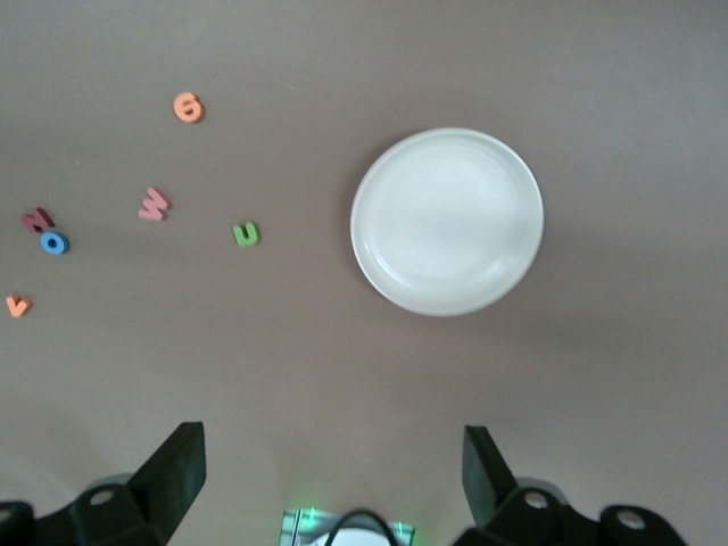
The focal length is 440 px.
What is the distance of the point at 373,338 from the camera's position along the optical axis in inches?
20.95

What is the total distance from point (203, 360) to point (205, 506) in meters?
0.26

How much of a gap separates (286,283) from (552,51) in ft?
1.19

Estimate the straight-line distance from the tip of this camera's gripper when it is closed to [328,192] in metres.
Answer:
0.34

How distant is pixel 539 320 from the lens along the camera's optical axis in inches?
20.43

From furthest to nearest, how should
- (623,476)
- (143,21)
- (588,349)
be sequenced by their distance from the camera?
1. (623,476)
2. (588,349)
3. (143,21)

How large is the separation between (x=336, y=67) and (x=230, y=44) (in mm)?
103

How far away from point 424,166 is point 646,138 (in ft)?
0.74

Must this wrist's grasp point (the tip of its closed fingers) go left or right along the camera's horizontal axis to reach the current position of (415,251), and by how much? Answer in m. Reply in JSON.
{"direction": "right", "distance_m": 0.065}

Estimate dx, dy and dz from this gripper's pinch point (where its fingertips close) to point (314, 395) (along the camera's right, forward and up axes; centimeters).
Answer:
(-5.6, 40.1, -9.5)

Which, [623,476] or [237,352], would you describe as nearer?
[237,352]

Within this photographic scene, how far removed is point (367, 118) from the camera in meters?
0.44

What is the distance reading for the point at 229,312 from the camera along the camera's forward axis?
522mm

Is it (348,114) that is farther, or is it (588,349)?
(588,349)

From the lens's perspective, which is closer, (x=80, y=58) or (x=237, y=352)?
(x=80, y=58)

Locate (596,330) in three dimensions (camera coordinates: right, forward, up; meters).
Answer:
(0.274, 0.523, -0.067)

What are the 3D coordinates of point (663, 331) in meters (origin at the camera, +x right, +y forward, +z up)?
(0.355, 0.522, -0.068)

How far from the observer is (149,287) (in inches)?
20.15

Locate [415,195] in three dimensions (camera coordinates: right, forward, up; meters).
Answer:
(0.051, 0.463, 0.084)

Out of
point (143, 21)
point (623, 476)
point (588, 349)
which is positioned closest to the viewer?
point (143, 21)

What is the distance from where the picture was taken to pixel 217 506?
0.64 metres

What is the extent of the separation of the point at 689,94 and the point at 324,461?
1.969 ft

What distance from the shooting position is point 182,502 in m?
0.13

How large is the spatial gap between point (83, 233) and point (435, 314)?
404 mm

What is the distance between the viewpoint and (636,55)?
1.364 feet

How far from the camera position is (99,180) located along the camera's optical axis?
46.5 cm

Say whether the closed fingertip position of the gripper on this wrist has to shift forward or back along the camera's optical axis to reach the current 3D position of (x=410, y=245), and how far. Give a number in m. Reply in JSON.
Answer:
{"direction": "forward", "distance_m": 0.319}
